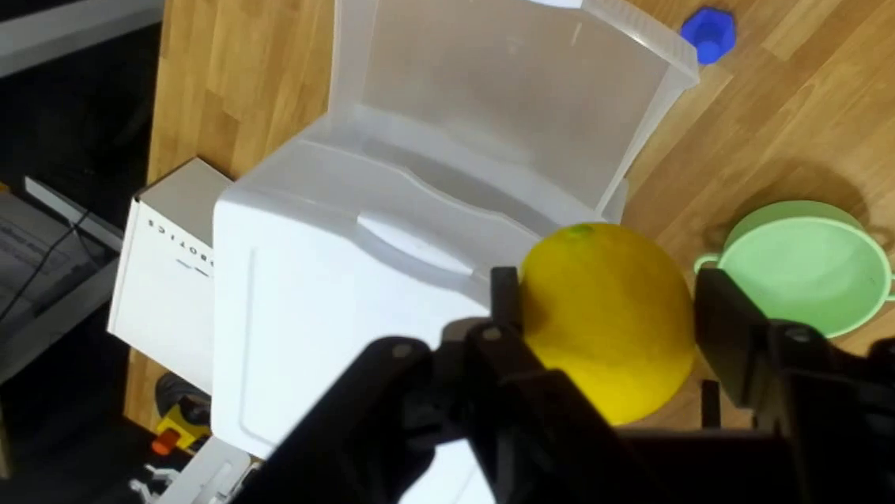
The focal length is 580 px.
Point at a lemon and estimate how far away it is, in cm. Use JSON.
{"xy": [607, 321], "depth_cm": 15.9}
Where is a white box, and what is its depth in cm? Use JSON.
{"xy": [163, 278], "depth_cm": 82.8}
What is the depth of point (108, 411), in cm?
216.6
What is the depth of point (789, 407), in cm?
9.4
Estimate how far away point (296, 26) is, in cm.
65.1
